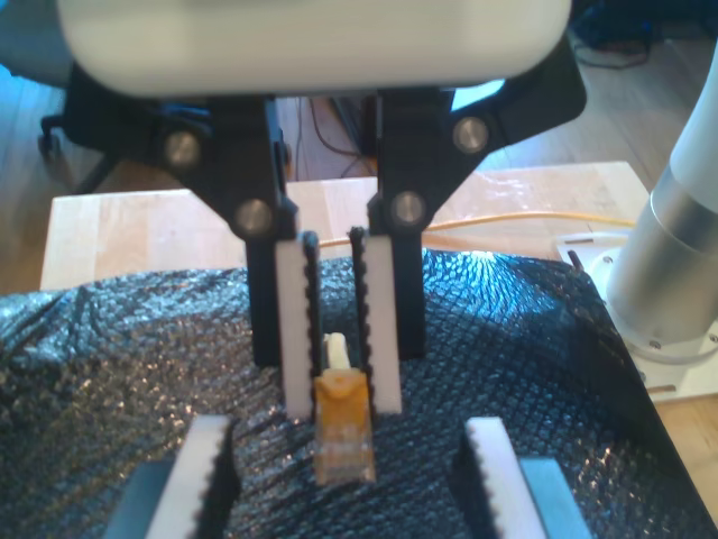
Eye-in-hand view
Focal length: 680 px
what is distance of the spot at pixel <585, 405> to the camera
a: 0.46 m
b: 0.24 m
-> a: 0.46 m
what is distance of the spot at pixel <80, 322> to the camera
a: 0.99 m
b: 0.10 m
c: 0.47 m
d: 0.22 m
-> c: 0.47 m
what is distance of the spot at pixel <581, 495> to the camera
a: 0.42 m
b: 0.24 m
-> a: 0.42 m
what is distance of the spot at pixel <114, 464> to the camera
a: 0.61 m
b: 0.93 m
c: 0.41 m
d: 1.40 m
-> c: 0.41 m
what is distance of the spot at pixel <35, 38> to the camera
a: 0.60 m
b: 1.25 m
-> b: 1.25 m
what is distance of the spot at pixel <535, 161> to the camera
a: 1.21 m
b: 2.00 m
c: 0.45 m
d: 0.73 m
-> b: 2.00 m
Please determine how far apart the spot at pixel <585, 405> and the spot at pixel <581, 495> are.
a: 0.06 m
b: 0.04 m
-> a: 0.06 m
